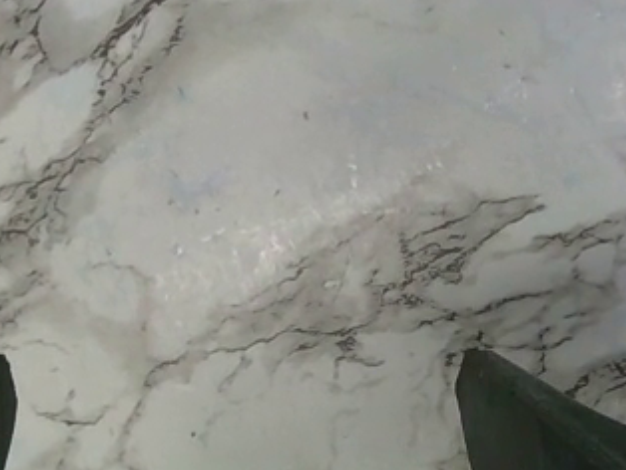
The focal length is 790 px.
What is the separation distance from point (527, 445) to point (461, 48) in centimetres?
13.1

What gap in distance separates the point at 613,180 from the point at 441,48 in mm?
56

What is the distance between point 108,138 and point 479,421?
0.547 feet

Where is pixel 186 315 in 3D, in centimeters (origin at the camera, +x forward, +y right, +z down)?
(24.8, -4.1, 2.6)

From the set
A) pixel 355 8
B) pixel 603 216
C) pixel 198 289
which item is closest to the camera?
pixel 603 216

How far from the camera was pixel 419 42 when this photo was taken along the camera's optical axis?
0.713ft

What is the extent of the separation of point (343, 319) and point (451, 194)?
0.048m

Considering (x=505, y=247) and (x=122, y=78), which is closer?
(x=505, y=247)

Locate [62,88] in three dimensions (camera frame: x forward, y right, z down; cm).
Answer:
(26.1, -8.4, -4.9)

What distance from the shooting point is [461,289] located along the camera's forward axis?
216 mm

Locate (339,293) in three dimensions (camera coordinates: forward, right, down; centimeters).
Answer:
(22.9, 0.8, 1.7)

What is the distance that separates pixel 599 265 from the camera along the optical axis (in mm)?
203

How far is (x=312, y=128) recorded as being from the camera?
23.0 centimetres

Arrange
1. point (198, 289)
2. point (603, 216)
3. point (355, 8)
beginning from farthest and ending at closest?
point (198, 289), point (355, 8), point (603, 216)

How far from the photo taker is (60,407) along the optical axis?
269 mm

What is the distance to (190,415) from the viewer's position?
0.249 metres

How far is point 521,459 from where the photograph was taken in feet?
0.369

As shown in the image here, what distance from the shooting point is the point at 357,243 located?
0.226m

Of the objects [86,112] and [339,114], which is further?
[86,112]

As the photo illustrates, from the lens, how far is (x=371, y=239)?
22.5cm

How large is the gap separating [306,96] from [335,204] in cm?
3.3

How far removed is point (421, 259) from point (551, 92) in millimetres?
55

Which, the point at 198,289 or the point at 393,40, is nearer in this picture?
the point at 393,40
